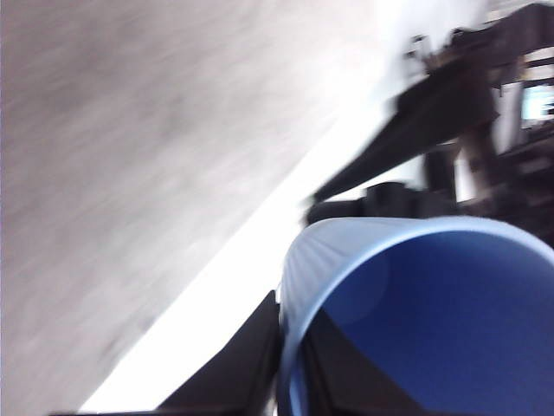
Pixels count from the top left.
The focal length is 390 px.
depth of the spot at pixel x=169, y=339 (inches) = 11.7
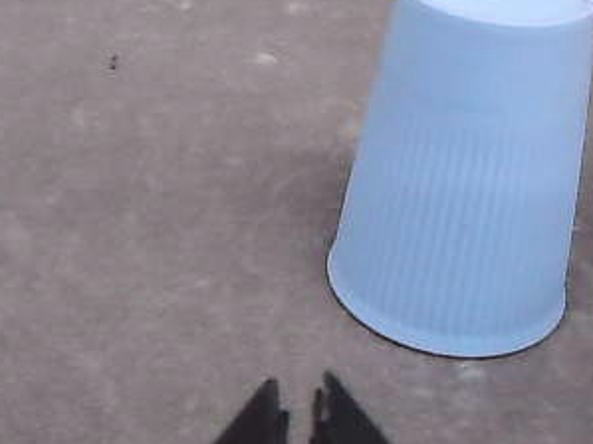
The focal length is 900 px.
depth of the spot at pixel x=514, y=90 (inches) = 9.7
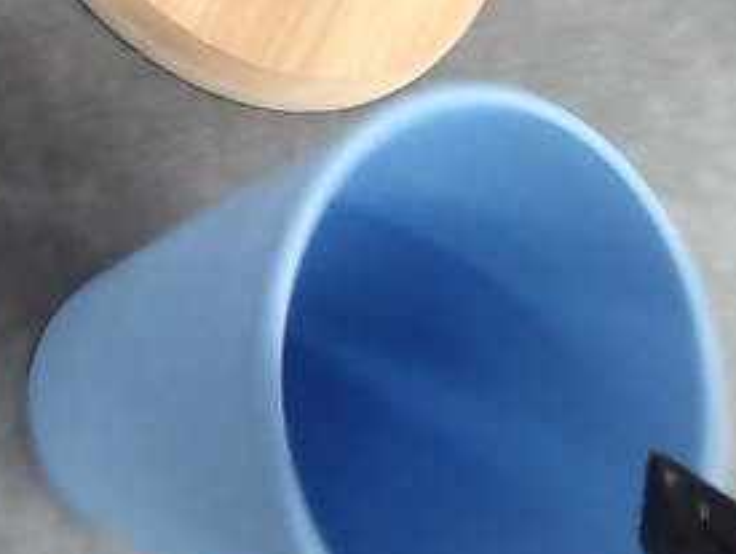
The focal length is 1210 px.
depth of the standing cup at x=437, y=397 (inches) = 9.3
